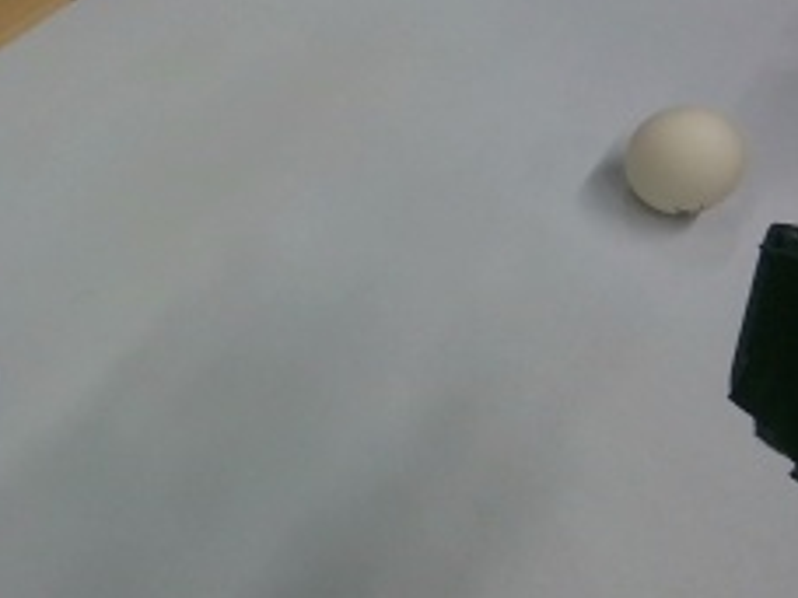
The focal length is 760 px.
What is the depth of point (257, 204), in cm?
30.5
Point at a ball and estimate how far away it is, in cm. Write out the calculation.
Pixel: (684, 159)
Endpoints: (642, 202), (726, 118)
Span in pixels = sqrt((726 - 642)^2 + (202 - 118)^2) = 119 px
Physical span ≈ 4.0 cm
Depth = focal length * physical span / span in pixels = 760 * 4.0 / 119 = 25.5 cm
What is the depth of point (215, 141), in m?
0.328
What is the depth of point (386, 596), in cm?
21.2
